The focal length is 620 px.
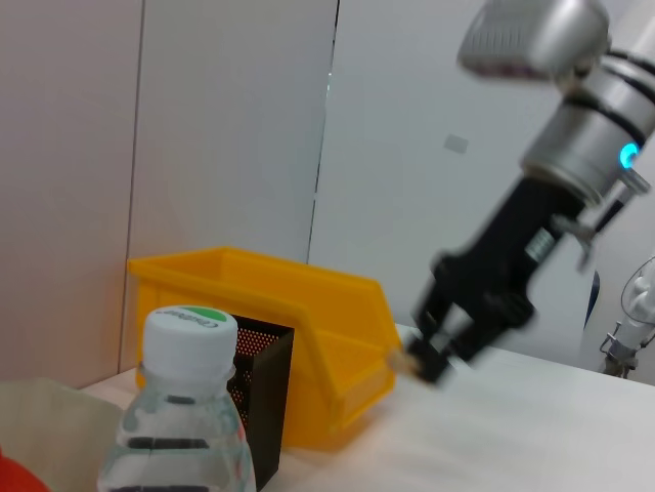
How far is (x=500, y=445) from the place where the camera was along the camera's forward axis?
1.815ft

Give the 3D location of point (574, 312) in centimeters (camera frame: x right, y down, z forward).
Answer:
(33.7, 8.4, 83.5)

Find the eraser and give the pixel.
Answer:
[402, 358]

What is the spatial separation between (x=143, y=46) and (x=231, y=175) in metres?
0.20

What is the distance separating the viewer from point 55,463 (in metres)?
0.40

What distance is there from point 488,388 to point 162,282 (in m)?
0.37

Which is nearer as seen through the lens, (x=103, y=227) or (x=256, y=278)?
(x=103, y=227)

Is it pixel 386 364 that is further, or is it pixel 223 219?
pixel 223 219

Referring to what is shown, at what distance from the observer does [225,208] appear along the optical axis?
726 millimetres

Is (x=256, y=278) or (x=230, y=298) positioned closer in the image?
(x=230, y=298)

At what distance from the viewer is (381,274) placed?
3.054ft

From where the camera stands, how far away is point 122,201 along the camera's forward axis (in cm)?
56.5

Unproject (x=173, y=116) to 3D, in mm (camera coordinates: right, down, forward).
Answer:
(-143, -129, 610)

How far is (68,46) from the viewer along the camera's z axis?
0.48m

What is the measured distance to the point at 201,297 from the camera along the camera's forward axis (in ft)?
1.69

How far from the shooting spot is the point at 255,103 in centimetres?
74.6

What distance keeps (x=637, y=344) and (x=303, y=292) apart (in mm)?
1596

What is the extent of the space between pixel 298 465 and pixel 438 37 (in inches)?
24.49
